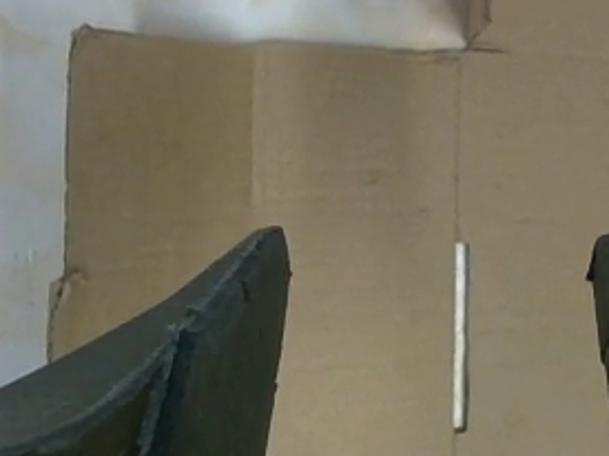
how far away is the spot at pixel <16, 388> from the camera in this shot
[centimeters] 9.3cm
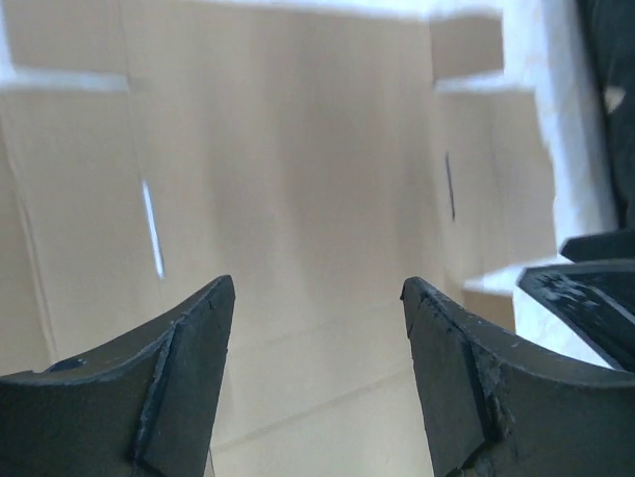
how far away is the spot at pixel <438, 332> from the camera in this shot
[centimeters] 10.9cm
